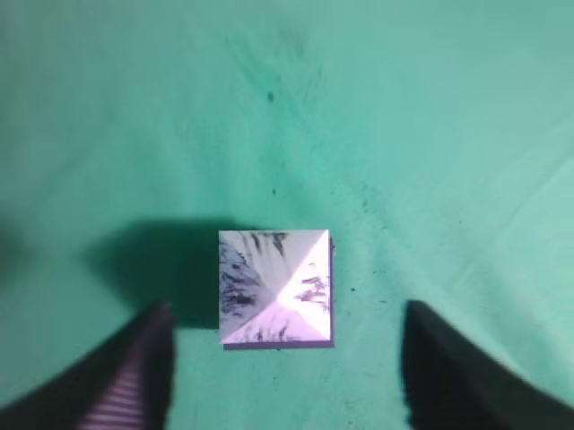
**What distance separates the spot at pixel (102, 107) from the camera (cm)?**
37.6 cm

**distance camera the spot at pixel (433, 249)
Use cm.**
38.1 cm

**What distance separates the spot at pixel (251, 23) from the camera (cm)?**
38.7 cm

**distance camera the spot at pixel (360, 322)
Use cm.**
37.4 cm

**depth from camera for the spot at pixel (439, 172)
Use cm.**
38.6 cm

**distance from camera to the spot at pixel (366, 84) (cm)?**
38.7 cm

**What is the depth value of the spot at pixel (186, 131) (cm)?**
37.7 cm

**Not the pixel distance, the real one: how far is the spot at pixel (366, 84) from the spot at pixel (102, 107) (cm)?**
22.7 cm

